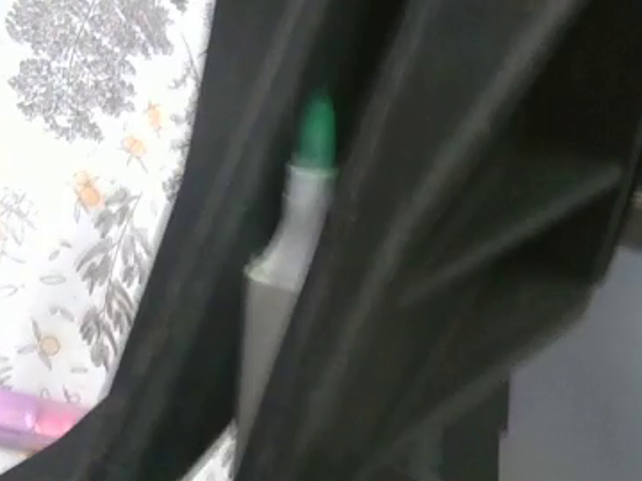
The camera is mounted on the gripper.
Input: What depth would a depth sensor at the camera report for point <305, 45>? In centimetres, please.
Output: 8.4
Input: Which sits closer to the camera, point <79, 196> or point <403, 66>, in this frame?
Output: point <403, 66>
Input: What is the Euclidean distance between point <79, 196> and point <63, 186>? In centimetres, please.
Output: 1.0
